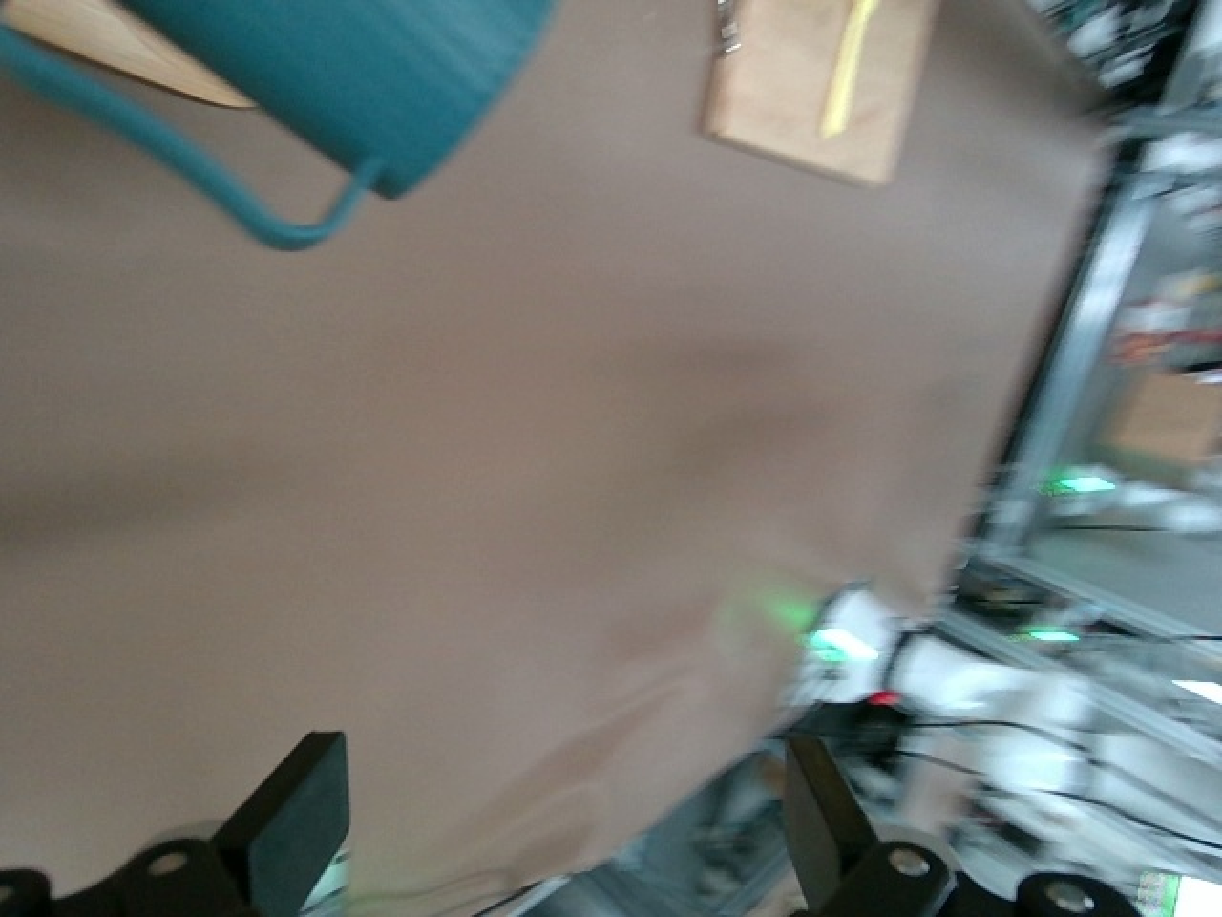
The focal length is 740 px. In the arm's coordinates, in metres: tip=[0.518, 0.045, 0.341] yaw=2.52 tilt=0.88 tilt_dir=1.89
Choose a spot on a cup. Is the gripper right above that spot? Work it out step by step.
Cup: at (380, 79)
Spot straight below the gripper: (122, 344)
Gap right in the picture ≈ 0.034 m
Gap up in the picture ≈ 0.126 m
Picture right, in the arm's axes = (cos(yaw), sin(yaw)) = (cos(2.52), sin(2.52)) = (-0.813, 0.582)
Picture up, in the arm's axes = (-sin(yaw), cos(yaw)) = (-0.582, -0.813)
Move = gap right × picture right + gap up × picture up = 0.034 × (-0.813, 0.582) + 0.126 × (-0.582, -0.813) = (-0.101, -0.083) m
New position = tip + move = (0.518, 0.045) + (-0.101, -0.083) = (0.417, -0.038) m
Distance to move = √((-0.101)² + (-0.083)²) = 0.131 m
Lined up (within 0.02 m)? 0.131 ≥ 0.02, so no
